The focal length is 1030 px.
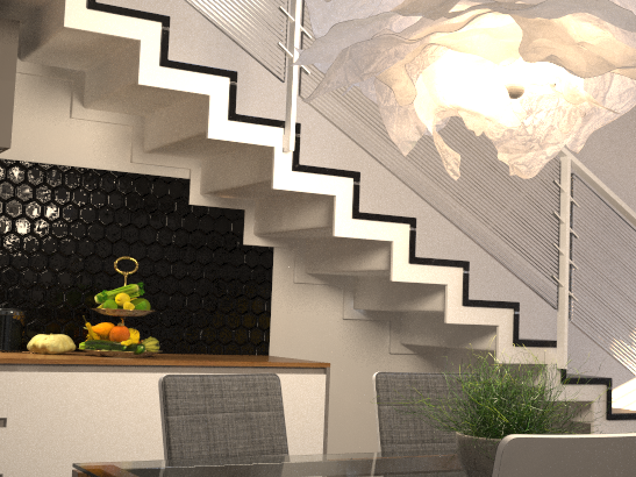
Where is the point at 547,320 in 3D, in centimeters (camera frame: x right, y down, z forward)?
(133, 47, 598)

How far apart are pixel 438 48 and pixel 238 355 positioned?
2.61 metres

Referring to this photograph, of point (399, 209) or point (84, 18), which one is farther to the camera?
point (399, 209)

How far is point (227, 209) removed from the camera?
4.98m

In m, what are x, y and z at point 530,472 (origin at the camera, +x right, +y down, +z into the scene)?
(0.34, 0.38, 1.67)

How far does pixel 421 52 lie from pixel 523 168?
0.40m

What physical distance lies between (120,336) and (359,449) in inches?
63.7

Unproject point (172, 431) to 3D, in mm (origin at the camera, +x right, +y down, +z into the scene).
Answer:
(-388, 514, 2768)

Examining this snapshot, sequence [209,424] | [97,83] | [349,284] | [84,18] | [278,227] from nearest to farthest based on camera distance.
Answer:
[209,424] < [84,18] < [97,83] < [278,227] < [349,284]

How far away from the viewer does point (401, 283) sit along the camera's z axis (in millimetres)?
4936

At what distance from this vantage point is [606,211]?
195 inches

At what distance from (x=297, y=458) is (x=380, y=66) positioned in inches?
41.5

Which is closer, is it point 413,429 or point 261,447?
point 261,447

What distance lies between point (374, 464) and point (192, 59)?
278 centimetres

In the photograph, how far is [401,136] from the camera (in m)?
2.75

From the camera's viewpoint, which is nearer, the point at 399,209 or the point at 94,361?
the point at 94,361

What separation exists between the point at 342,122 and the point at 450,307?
3.17 ft

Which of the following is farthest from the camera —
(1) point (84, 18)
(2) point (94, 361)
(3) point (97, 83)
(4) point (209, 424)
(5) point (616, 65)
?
(3) point (97, 83)

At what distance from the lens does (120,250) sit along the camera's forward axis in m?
4.71

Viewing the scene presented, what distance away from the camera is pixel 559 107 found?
2.71 m

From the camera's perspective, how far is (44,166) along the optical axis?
4555mm

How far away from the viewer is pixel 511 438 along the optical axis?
165 centimetres

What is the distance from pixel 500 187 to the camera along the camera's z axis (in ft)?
15.2
